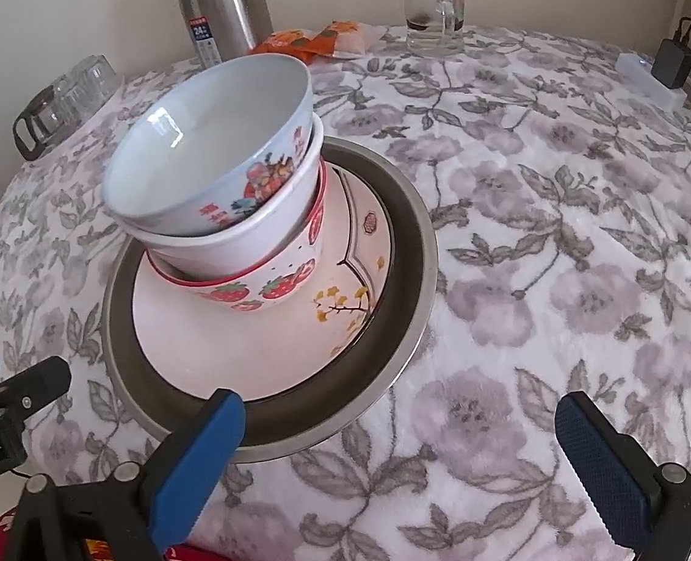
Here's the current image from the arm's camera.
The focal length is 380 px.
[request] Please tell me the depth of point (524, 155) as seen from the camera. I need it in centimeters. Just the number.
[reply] 31.0
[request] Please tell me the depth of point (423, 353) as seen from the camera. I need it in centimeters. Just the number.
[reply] 23.6
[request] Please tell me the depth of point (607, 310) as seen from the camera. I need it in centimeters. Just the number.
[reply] 22.1
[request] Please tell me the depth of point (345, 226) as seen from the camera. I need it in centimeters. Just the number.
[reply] 24.9
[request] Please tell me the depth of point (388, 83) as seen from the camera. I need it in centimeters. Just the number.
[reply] 40.3
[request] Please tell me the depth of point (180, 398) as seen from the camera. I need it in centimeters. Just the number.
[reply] 19.0
